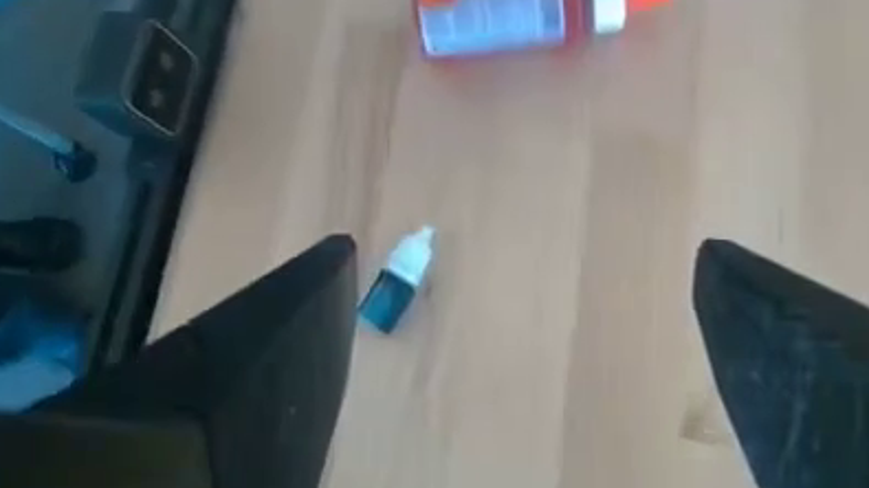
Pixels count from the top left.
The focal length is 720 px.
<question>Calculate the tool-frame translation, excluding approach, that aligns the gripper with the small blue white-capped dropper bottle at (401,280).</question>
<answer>You'd move 34 millimeters left and 98 millimeters down.</answer>
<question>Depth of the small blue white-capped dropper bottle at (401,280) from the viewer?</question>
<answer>About 302 millimeters from the camera.</answer>
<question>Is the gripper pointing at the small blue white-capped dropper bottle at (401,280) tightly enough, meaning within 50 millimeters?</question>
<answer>No</answer>
